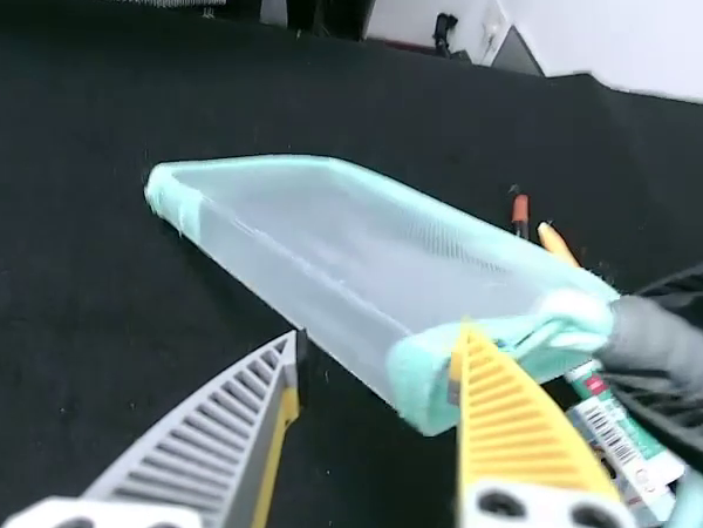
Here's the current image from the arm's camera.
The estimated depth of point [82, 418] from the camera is 24.6 cm.
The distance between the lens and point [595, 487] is 7.9 cm.
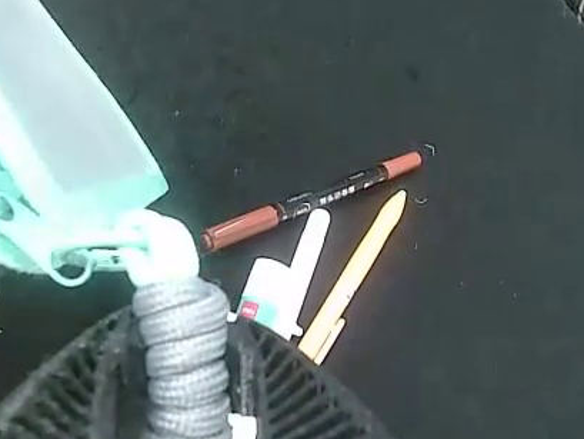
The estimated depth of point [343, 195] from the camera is 35.4 cm.
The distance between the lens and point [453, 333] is 35.8 cm.
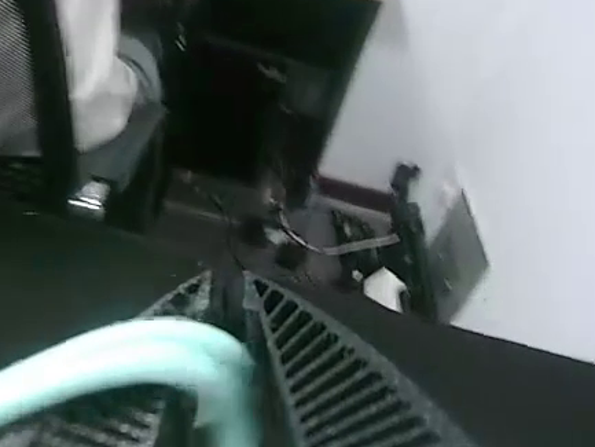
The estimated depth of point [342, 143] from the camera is 181.7 cm.
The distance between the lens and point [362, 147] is 181.6 cm.
